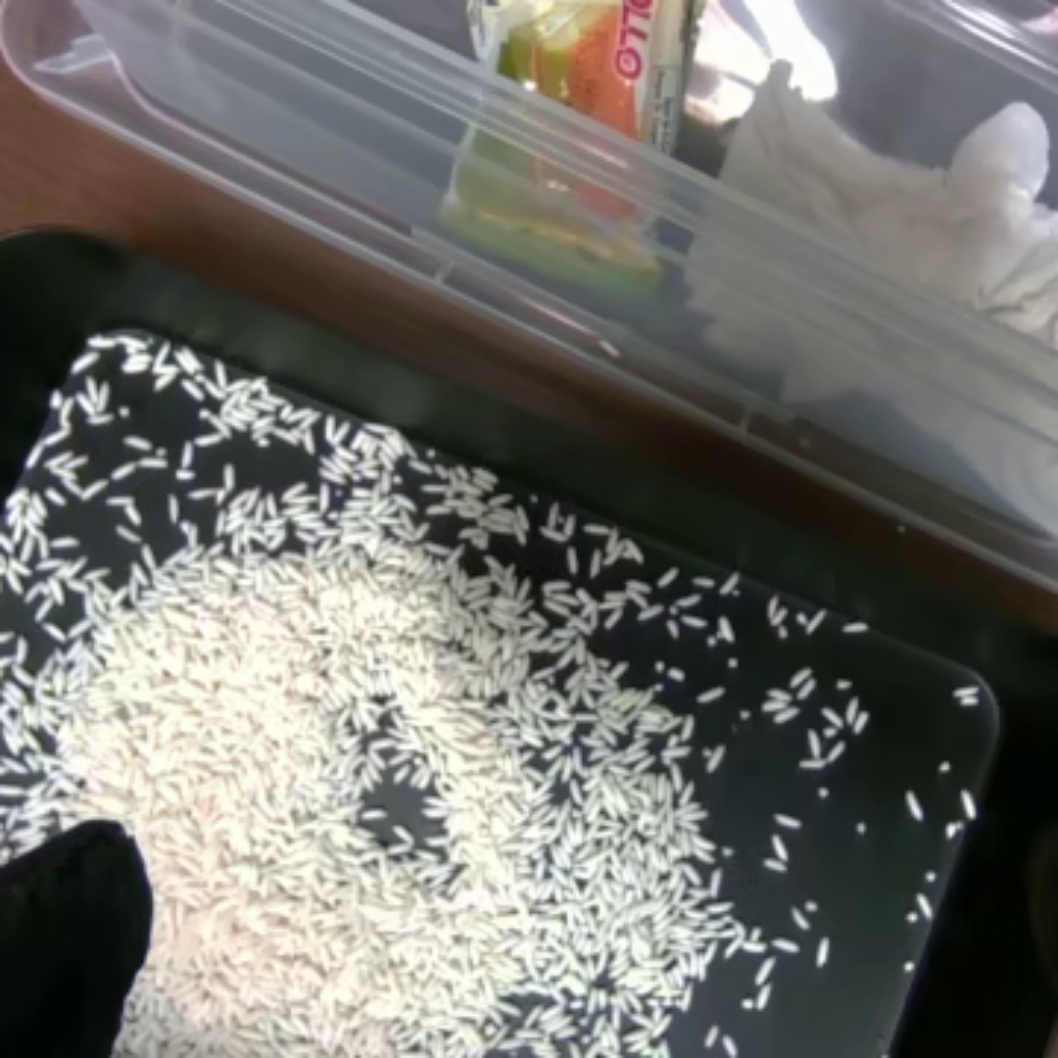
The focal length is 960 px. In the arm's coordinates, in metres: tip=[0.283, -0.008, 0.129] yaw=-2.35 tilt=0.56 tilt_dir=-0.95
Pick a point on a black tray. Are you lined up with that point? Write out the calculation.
Black tray: pixel (51, 289)
Spot straight below the gripper: (515, 725)
Error right in the image ≈ -0.105 m
Error up in the image ≈ 0.098 m
Image right, in the arm's axes = (cos(yaw), sin(yaw)) = (cos(-2.35), sin(-2.35)) = (-0.703, -0.711)
Image up, in the arm's axes = (-sin(yaw), cos(yaw)) = (0.711, -0.703)
Move = error right × image right + error up × image up = -0.105 × (-0.703, -0.711) + 0.098 × (0.711, -0.703) = (0.143, 0.006) m
Goal = tip + move = (0.283, -0.008) + (0.143, 0.006) = (0.426, -0.002) m
Length of the move = √(0.143² + 0.006²) = 0.143 m
Lined up (within 0.02 m)? 0.143 ≥ 0.02, so no
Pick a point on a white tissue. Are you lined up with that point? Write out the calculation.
White tissue: pixel (950, 230)
Spot straight below the gripper: (515, 725)
Error right in the image ≈ 0.094 m
Error up in the image ≈ 0.113 m
Image right, in the arm's axes = (cos(yaw), sin(yaw)) = (cos(-2.35), sin(-2.35)) = (-0.703, -0.711)
Image up, in the arm's axes = (-sin(yaw), cos(yaw)) = (0.711, -0.703)
Move = error right × image right + error up × image up = 0.094 × (-0.703, -0.711) + 0.113 × (0.711, -0.703) = (0.014, -0.146) m
Goal = tip + move = (0.283, -0.008) + (0.014, -0.146) = (0.297, -0.154) m
Length of the move = √(0.014² + (-0.146)²) = 0.147 m
Lined up (within 0.02 m)? 0.147 ≥ 0.02, so no
